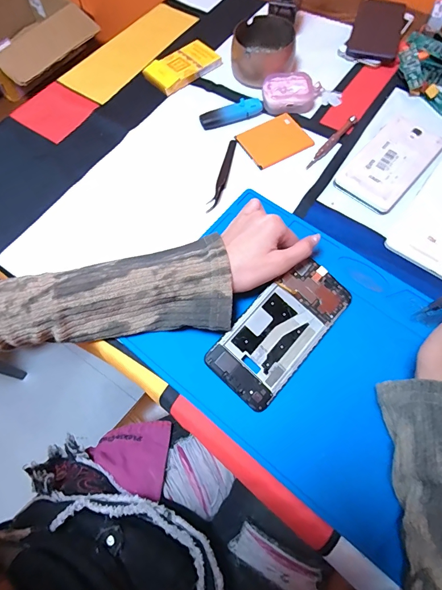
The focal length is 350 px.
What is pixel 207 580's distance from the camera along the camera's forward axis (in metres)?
0.363

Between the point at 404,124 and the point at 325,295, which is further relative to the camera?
the point at 404,124

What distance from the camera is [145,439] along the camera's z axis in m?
0.482

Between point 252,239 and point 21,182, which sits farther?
point 21,182

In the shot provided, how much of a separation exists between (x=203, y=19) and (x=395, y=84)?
12.77 inches

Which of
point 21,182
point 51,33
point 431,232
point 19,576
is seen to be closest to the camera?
point 19,576

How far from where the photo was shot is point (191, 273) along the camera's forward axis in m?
0.319

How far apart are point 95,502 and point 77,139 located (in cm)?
44.2

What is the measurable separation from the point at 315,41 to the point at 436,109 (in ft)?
0.675

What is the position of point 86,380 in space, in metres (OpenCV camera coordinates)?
(-0.450, 0.283, 1.155)

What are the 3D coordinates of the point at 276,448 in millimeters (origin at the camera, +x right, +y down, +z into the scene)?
(49, 136, 314)

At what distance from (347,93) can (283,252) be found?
0.307 meters

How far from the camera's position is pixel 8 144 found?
451 mm

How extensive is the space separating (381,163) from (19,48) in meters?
0.942

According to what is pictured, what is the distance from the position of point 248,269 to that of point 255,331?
0.060 meters

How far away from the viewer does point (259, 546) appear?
1.318 ft

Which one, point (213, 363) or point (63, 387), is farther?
point (63, 387)

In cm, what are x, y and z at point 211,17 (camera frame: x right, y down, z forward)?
(-1.7, -46.0, 56.9)

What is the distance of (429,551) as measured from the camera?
0.246 m

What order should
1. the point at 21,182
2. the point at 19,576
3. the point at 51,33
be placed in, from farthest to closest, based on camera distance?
the point at 51,33, the point at 21,182, the point at 19,576

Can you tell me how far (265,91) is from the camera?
461 millimetres

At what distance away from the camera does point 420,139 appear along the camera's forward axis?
1.424 ft

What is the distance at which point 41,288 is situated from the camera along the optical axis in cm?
31.3
